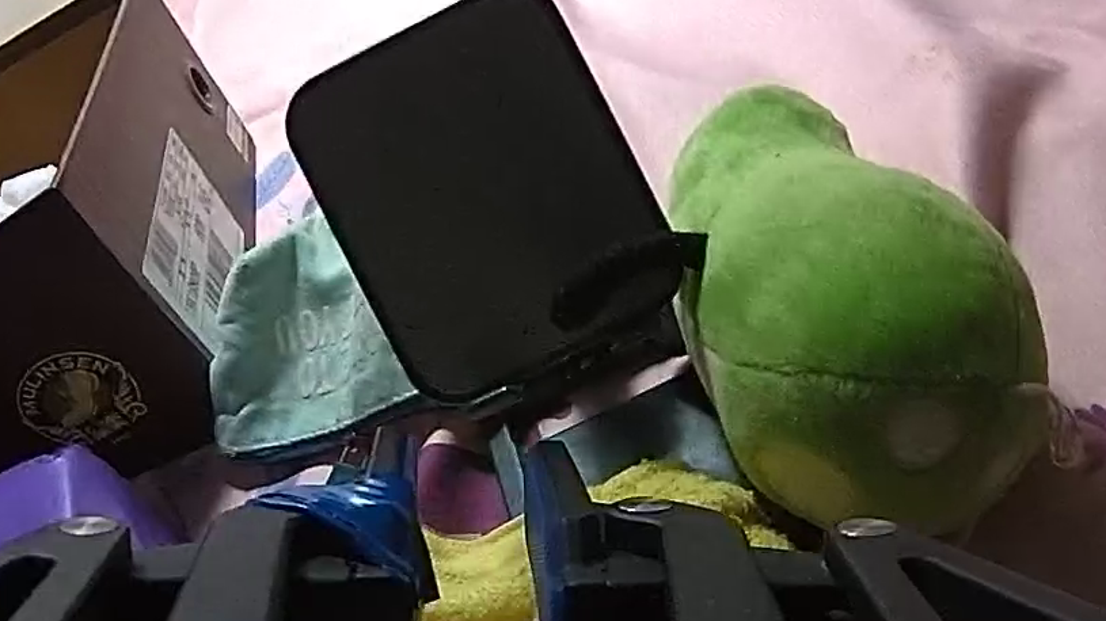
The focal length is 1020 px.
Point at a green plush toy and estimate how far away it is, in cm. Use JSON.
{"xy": [866, 319], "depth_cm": 17.7}
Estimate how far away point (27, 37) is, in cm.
45.7
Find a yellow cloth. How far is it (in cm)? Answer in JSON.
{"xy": [486, 590], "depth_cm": 21.7}
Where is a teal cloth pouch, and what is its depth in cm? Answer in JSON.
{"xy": [310, 346], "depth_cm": 33.0}
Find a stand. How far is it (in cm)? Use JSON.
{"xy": [486, 197], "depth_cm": 23.3}
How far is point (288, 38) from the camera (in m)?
0.58
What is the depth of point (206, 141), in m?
0.43
